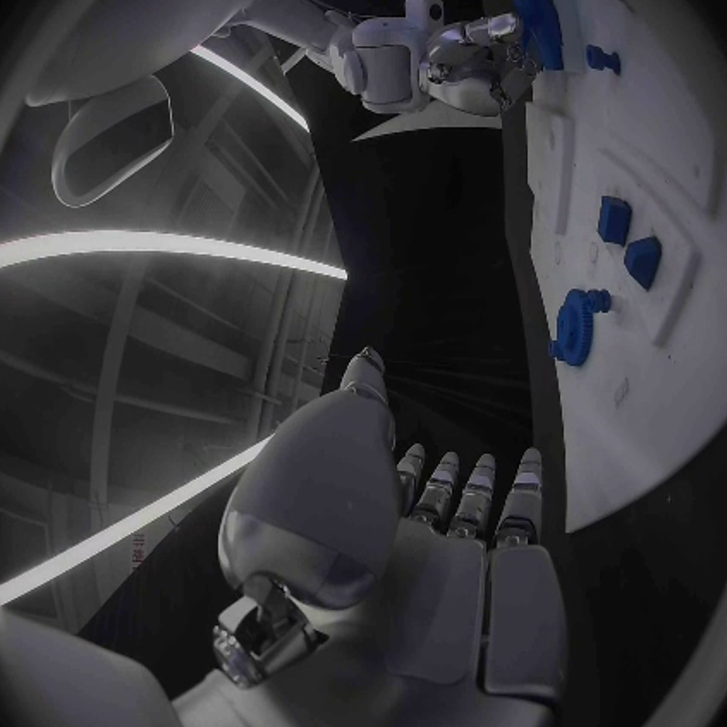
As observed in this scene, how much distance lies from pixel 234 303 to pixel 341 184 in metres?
1.374

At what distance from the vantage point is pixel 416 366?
1.353 metres

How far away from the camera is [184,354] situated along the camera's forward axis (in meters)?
1.570

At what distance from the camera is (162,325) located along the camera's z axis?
1390 mm

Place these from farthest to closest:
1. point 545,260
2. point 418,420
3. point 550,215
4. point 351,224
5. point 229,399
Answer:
point 229,399 → point 351,224 → point 418,420 → point 545,260 → point 550,215

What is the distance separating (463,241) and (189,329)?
214.5cm

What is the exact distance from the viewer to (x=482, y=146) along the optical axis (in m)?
0.877

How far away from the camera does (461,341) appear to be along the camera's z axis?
4.222 feet

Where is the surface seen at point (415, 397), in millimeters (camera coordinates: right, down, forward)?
(281, 149, 1253)

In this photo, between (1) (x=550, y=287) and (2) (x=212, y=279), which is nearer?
(1) (x=550, y=287)

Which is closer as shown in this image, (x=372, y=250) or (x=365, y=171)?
(x=365, y=171)

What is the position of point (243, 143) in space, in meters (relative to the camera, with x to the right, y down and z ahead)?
(-1.156, -1.726, 1.735)

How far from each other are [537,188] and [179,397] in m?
2.289

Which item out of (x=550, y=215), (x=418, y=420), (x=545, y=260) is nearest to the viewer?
(x=550, y=215)

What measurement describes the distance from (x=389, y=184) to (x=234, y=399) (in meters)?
1.995

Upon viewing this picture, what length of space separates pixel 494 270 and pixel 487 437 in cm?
86.4

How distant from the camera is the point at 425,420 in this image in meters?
1.158

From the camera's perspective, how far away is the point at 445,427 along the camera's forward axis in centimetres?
108.7

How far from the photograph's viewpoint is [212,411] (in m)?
1.884

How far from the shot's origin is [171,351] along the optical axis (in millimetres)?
1465

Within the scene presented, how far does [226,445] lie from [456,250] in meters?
2.411

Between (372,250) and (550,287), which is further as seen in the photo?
(372,250)

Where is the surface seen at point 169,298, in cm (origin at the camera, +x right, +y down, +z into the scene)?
(-156.0, -44.1, 148.3)
